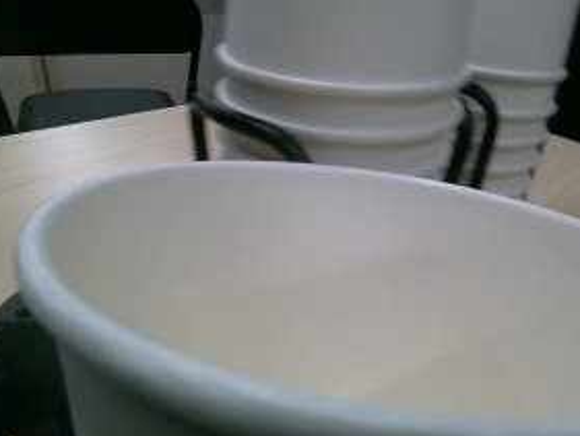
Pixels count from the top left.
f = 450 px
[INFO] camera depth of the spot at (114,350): 0.039 meters
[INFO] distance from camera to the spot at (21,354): 0.068 meters
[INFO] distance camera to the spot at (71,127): 0.455 meters
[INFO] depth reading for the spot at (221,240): 0.093 meters
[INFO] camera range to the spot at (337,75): 0.127 meters
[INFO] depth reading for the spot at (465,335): 0.091 meters
